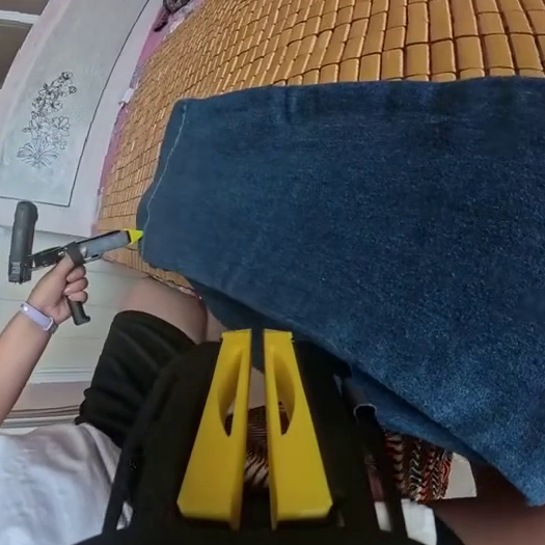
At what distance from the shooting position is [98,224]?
2.902 ft

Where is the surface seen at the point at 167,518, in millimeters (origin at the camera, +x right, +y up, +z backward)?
(-22, -51, -44)

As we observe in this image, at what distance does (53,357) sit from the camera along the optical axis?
103.7cm

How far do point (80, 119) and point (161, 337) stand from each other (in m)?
1.000

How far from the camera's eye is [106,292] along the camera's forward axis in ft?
3.855

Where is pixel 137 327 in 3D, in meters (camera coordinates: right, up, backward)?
(-0.198, -0.075, -0.392)

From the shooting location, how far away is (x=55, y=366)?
3.448ft

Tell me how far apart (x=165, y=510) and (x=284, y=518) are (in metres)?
0.027

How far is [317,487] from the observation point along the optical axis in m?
0.054

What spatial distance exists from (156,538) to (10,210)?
120.4 cm

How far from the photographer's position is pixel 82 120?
886mm

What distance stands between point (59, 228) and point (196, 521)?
3.818 ft

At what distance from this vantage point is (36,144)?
2.628 feet

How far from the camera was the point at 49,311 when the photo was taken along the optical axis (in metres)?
0.342

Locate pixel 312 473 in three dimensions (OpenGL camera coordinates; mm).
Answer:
(10, -46, -57)

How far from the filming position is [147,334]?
0.386 m
